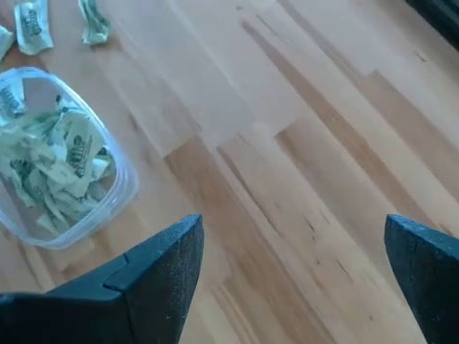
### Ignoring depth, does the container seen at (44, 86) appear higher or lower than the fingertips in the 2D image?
higher

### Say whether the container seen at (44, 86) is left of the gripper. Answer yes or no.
yes

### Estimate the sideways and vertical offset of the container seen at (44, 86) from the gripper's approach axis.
left: 23.1 cm / up: 2.9 cm

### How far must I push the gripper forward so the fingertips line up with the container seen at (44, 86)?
21.4 cm

